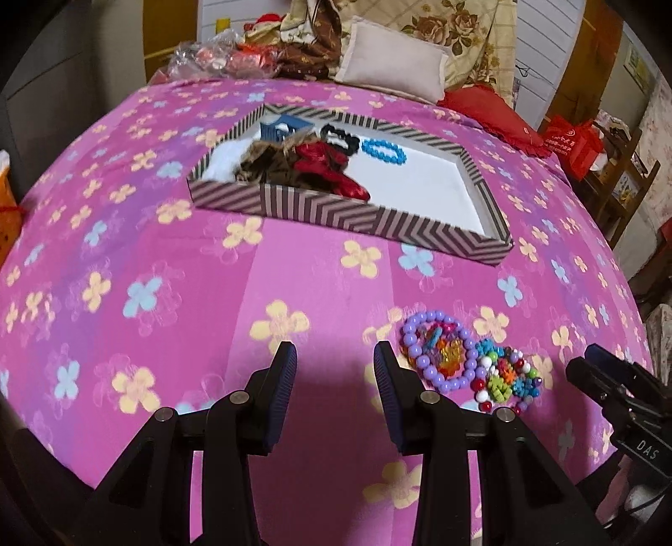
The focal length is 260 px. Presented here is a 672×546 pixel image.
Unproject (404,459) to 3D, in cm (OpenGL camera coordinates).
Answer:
(4.5, -11.6, -13.6)

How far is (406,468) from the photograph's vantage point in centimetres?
13.3

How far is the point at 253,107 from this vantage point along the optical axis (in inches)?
15.95

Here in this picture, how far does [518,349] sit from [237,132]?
0.402m

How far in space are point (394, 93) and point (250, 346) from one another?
0.934 m

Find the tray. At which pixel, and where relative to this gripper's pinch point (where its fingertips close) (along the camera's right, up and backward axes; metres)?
(369, 216), offset (0.029, 0.092, -0.086)

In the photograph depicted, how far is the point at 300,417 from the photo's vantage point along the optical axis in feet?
0.477

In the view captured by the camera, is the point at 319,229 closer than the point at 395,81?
Yes

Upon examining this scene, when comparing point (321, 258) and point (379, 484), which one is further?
point (321, 258)

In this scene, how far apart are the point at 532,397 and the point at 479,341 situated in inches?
3.00

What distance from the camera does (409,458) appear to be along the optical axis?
137mm

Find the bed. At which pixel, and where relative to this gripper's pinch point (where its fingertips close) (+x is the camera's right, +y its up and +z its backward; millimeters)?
(168,261), offset (-147, 54, -61)

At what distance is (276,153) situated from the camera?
240 millimetres

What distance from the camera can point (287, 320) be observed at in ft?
0.597

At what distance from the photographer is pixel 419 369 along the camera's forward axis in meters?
0.172

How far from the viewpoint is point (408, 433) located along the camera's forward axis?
0.064m

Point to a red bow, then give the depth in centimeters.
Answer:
(325, 163), 23.8 centimeters

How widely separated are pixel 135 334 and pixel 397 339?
0.664ft

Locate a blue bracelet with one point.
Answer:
(384, 150)

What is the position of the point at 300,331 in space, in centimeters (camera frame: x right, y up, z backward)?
(-2.6, -3.4, -17.8)

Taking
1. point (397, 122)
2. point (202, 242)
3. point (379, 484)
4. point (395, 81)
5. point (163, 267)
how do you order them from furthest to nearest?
point (395, 81), point (397, 122), point (202, 242), point (163, 267), point (379, 484)
